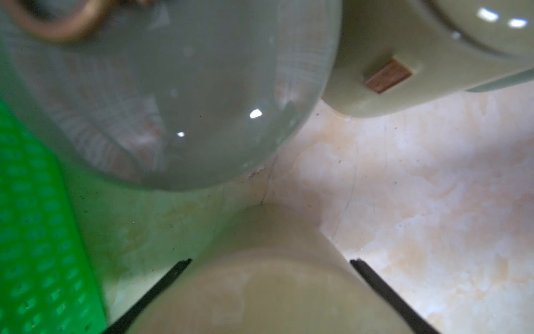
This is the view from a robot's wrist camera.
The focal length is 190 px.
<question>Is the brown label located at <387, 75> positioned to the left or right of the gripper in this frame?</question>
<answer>right</answer>
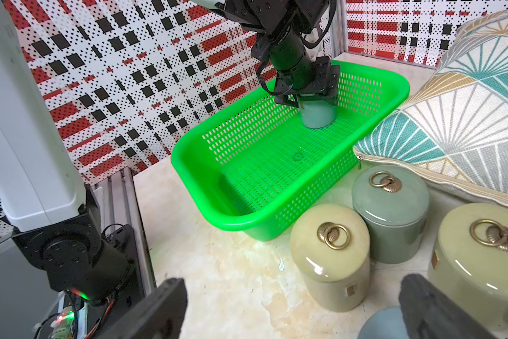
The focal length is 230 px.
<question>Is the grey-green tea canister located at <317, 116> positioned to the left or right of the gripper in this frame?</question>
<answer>right</answer>
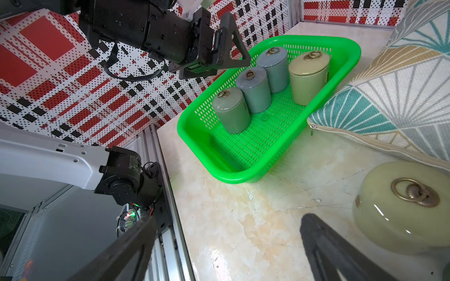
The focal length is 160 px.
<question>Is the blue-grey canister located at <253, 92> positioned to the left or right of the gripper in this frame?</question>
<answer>right</answer>
